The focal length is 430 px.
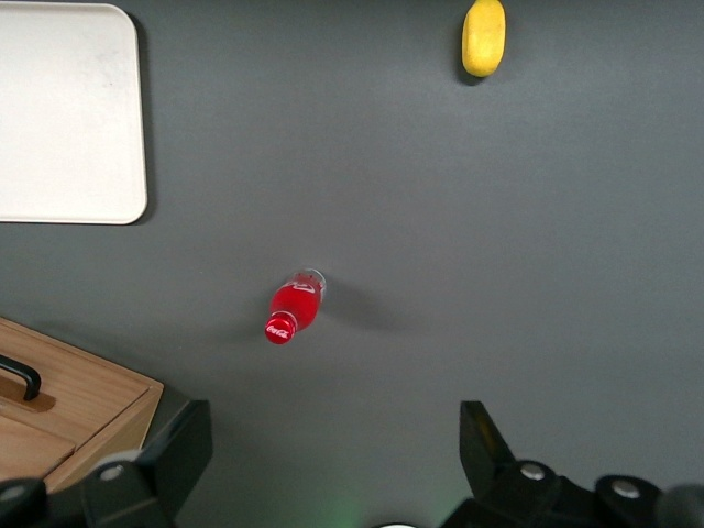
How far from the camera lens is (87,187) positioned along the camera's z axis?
0.559 m

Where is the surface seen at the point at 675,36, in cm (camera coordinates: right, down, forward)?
(40.3, -28.8, 53.1)

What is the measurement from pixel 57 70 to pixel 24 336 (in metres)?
0.357

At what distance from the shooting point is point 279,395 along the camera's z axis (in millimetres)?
614

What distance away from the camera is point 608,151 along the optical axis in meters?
0.555

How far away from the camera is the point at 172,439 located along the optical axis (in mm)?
114

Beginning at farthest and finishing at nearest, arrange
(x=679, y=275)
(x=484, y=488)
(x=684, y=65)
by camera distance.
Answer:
(x=679, y=275) → (x=684, y=65) → (x=484, y=488)

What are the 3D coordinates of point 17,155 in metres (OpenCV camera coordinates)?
(-0.445, -0.143, 0.550)

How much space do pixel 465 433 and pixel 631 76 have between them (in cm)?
59.6

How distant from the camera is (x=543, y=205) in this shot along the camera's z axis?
0.567 meters

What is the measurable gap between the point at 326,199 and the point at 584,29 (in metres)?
0.390

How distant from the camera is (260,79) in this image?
53.5 centimetres

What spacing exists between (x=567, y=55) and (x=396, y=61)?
0.217 meters

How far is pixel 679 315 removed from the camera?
1.961 ft

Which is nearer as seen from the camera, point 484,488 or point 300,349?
point 484,488

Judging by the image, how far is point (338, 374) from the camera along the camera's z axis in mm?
609

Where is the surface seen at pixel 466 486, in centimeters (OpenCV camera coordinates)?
(16.8, 34.0, 64.3)

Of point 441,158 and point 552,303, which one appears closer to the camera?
point 441,158

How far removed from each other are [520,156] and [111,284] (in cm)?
58.2

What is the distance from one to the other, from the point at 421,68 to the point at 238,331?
0.428 meters

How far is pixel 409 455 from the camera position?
0.633 meters

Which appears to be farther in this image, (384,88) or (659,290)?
(659,290)

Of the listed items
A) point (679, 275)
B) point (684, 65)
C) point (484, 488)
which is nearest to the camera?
point (484, 488)
